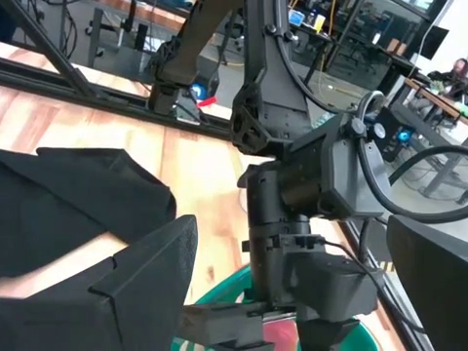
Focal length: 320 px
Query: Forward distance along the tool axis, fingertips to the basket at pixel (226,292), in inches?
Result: 5.4in
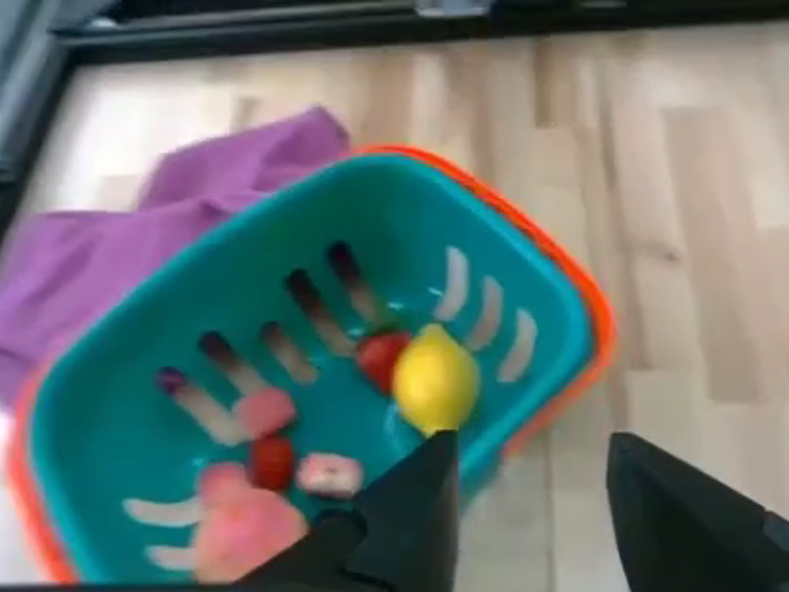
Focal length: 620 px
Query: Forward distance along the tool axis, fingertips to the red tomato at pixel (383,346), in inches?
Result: 8.9in
